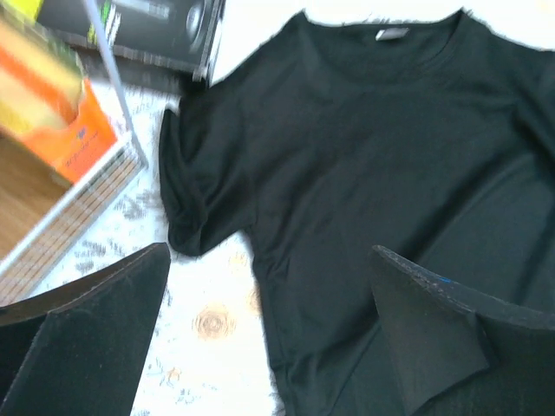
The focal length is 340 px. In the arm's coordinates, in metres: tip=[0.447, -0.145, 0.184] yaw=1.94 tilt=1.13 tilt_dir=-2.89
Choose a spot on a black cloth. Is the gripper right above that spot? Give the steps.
Black cloth: at (345, 142)
Going straight down, the gripper lands at: (226, 272)
Gap right in the picture: about 0.116 m
Gap up in the picture: about 0.132 m
Picture right, in the arm's axes = (cos(yaw), sin(yaw)) = (cos(1.94), sin(1.94)) = (-0.361, 0.933)
Picture up, in the arm's axes = (-sin(yaw), cos(yaw)) = (-0.933, -0.361)
Move = gap right * picture right + gap up * picture up = 0.116 * (-0.361, 0.933) + 0.132 * (-0.933, -0.361) = (-0.165, 0.061) m
Target = tip + move = (0.447, -0.145) + (-0.165, 0.061) = (0.282, -0.084) m
Length of the move = sqrt((-0.165)^2 + 0.061^2) = 0.176 m
Lined up (within 0.02 m)? 0.176 >= 0.02, so no
